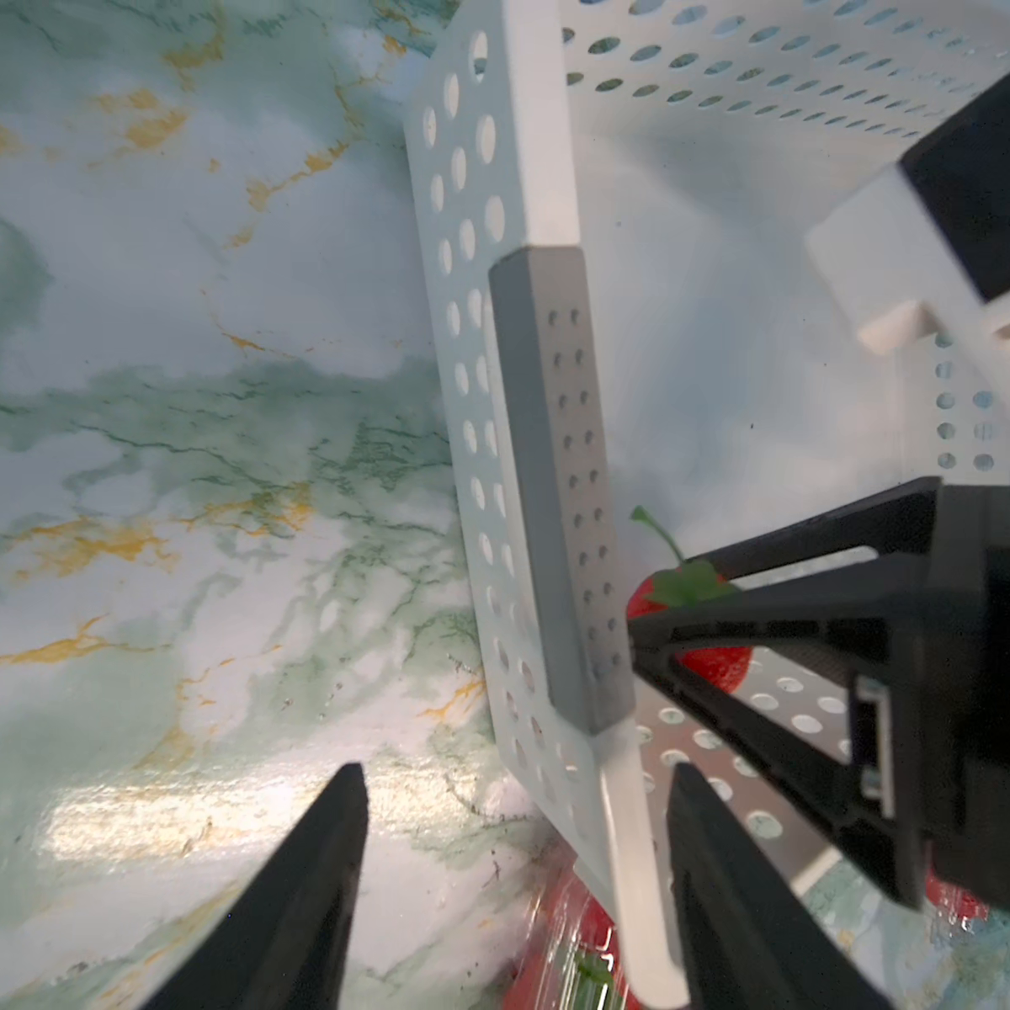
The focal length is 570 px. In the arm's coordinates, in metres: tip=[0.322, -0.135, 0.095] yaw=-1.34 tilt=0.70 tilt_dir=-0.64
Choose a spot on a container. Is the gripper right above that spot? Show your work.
Container: at (573, 944)
Going straight down, the gripper lands at: (351, 652)
Error right in the image ≈ 0.068 m
Error up in the image ≈ -0.102 m
Image right, in the arm's axes = (cos(yaw), sin(yaw)) = (cos(-1.34), sin(-1.34)) = (0.229, -0.973)
Image up, in the arm's axes = (-sin(yaw), cos(yaw)) = (0.973, 0.229)
Move = error right × image right + error up × image up = 0.068 × (0.229, -0.973) + (-0.102) × (0.973, 0.229) = (-0.084, -0.090) m
New position = tip + move = (0.322, -0.135) + (-0.084, -0.090) = (0.238, -0.225) m
Distance to move = √((-0.084)² + (-0.090)²) = 0.123 m
Lined up (within 0.02 m)? 0.123 ≥ 0.02, so no
